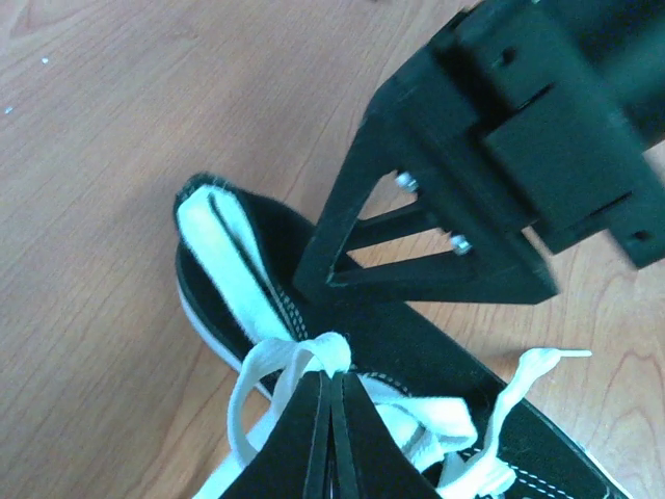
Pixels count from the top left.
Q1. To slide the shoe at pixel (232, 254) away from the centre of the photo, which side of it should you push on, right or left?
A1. right

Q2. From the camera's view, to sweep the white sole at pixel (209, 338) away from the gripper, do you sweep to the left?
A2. yes

